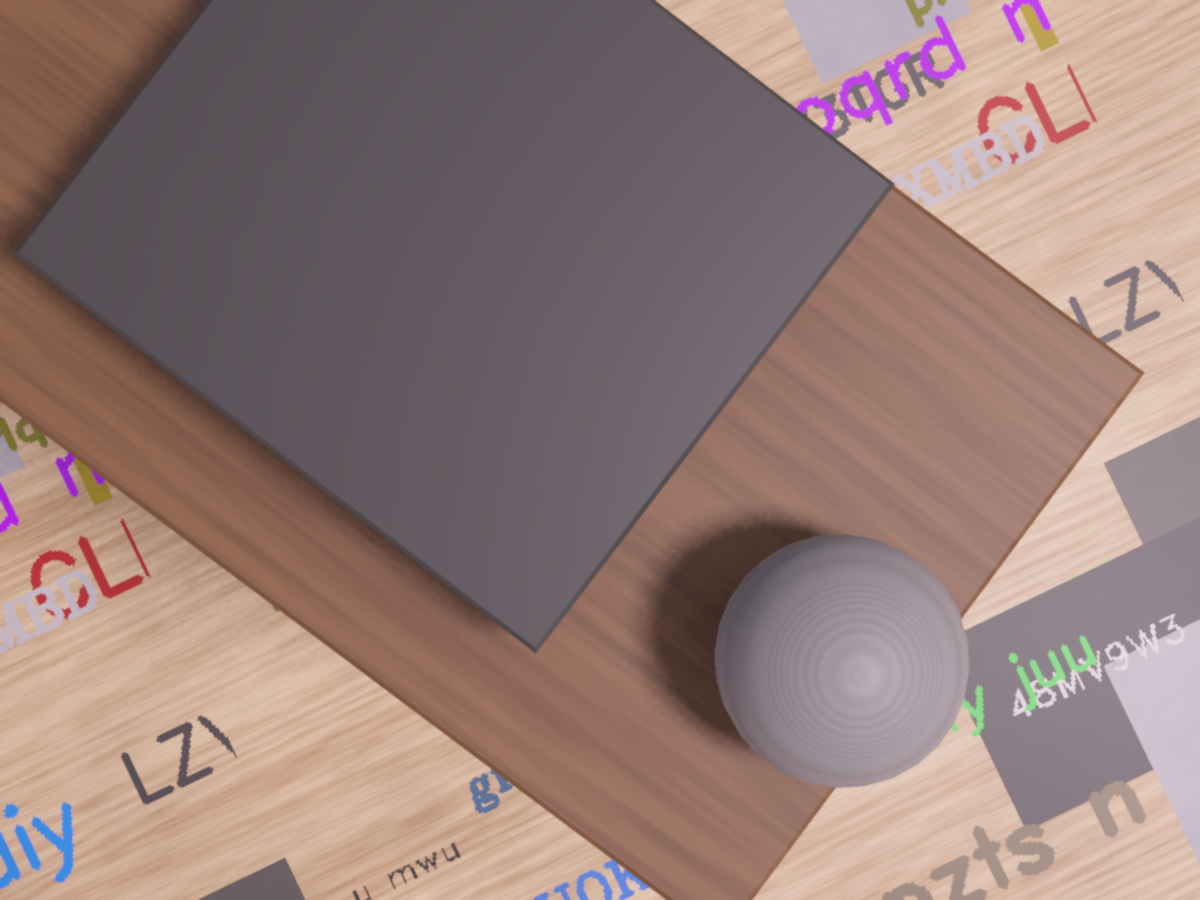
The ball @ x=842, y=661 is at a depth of 24.7 cm.
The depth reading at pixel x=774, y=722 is 25.3 cm.
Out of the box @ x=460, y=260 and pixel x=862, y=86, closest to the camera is the box @ x=460, y=260.
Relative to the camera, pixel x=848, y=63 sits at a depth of 60.6 cm.
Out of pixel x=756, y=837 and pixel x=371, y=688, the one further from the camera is pixel x=371, y=688.
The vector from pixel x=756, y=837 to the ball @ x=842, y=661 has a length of 5.3 cm.
